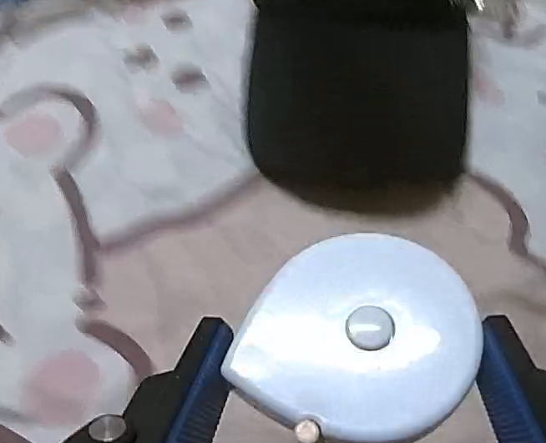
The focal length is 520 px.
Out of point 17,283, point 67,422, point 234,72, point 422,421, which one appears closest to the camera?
point 422,421

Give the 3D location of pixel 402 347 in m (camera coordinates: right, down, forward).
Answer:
(0.028, 0.028, 0.109)

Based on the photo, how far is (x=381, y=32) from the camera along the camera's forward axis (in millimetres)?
308

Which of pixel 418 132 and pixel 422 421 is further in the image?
pixel 418 132

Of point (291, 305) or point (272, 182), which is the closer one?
point (291, 305)

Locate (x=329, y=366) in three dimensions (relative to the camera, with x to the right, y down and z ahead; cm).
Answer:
(1.2, 3.2, 10.8)

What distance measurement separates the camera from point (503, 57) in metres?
0.416

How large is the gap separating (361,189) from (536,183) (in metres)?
0.131

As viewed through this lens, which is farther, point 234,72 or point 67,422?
point 234,72

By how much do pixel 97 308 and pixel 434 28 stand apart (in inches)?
10.99

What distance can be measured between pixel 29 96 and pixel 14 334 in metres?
0.203

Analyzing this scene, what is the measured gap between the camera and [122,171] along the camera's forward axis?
0.335 meters

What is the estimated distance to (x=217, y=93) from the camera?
0.376 meters

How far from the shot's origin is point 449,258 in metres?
0.296

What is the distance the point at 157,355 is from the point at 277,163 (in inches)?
5.43

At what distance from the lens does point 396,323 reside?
0.370 ft

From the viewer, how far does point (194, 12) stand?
0.433m

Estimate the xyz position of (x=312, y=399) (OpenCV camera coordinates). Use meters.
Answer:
(0.008, 0.038, 0.105)

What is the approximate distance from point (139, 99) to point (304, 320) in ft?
0.990

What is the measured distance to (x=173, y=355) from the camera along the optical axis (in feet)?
0.864

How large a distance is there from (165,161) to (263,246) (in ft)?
0.309

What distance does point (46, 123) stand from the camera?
362 millimetres

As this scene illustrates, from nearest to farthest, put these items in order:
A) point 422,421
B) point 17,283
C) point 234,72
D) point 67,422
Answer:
point 422,421
point 67,422
point 17,283
point 234,72
